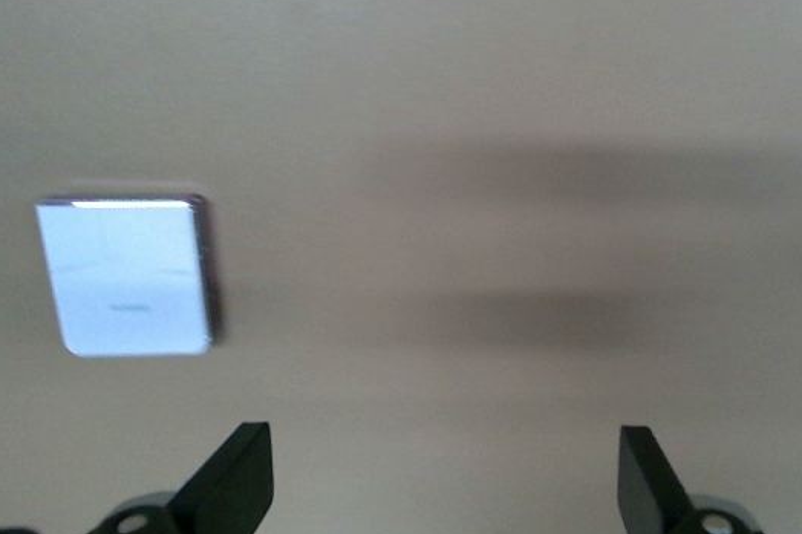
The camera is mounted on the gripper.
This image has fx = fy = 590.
Seen from the camera, the phone lies at a depth of 0.300 m.
You point straight at the phone after moving 0.172 m left and 0.023 m up.
